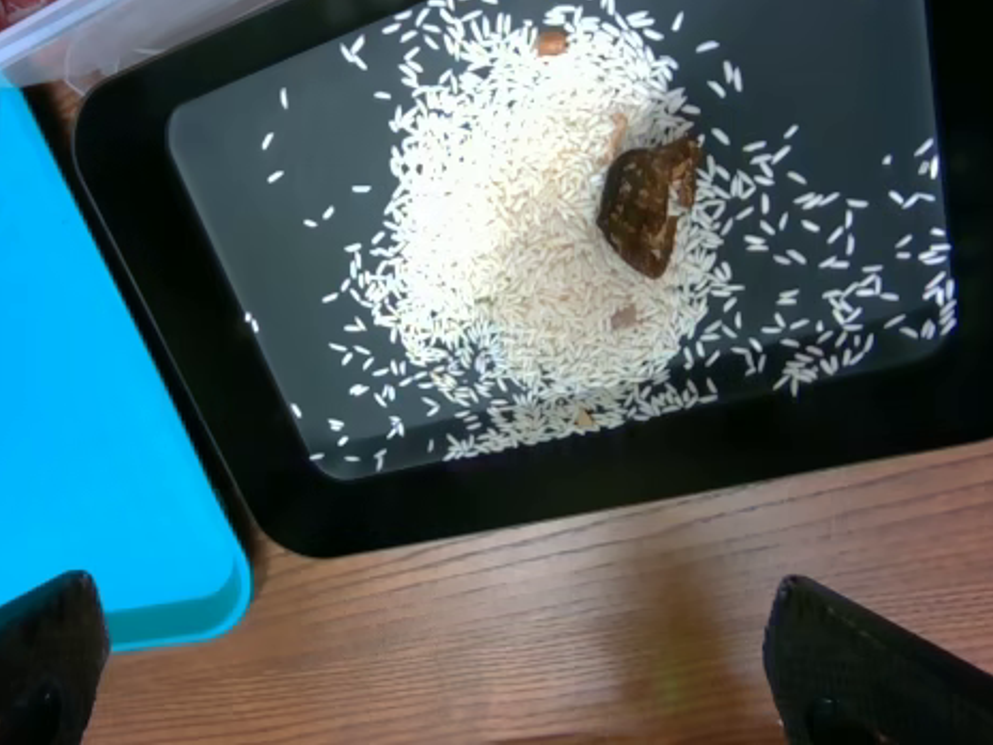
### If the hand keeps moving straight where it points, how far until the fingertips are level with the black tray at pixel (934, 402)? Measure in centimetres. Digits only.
13.5

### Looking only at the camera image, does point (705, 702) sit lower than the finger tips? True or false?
true

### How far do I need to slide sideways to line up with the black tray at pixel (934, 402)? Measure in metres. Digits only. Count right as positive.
+0.170

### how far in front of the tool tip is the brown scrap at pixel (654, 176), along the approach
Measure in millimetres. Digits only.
143

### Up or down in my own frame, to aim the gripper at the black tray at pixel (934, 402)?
down

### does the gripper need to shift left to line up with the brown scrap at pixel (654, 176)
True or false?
false

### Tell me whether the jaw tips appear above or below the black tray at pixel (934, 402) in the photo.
below

